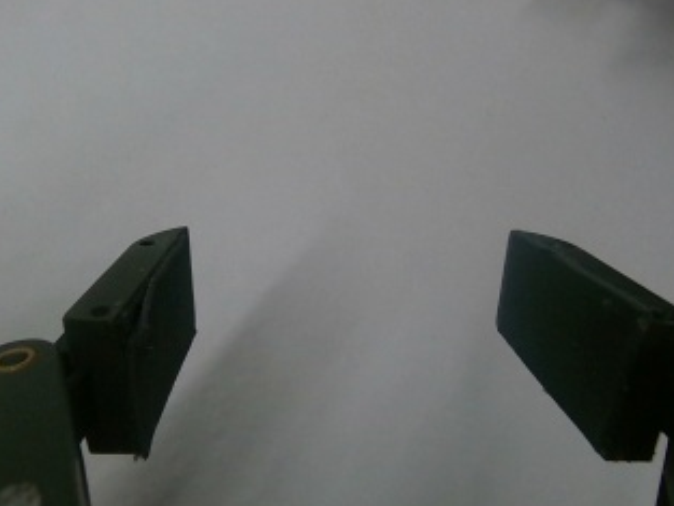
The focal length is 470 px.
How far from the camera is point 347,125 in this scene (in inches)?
7.51

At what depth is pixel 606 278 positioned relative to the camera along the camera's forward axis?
81mm

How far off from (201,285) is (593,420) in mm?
109

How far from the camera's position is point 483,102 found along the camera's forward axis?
0.217m

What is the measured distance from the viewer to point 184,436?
0.125 meters

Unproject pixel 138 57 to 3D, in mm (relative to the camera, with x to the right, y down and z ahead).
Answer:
(-80, -79, 181)

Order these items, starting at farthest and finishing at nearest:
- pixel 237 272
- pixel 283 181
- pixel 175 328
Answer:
pixel 283 181, pixel 237 272, pixel 175 328

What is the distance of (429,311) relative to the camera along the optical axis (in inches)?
6.36

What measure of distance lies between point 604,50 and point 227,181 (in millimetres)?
220

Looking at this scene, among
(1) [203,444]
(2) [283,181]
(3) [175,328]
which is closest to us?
(3) [175,328]

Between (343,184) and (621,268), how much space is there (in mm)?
113

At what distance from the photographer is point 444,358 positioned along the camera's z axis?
0.155m

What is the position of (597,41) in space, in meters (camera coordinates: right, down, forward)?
(0.139, -0.114, 0.262)

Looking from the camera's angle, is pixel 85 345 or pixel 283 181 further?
pixel 283 181

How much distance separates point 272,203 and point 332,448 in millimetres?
83

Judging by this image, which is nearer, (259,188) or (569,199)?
(259,188)

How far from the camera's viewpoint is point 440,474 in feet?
0.452

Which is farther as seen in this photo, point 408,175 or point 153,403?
point 408,175

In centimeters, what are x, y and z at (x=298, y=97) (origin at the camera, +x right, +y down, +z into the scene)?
(-1.6, -6.4, 19.1)

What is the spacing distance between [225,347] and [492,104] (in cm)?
16.2

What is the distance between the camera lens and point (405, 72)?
214 mm

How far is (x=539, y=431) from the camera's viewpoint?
15.2 cm

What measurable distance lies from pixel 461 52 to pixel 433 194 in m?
0.090
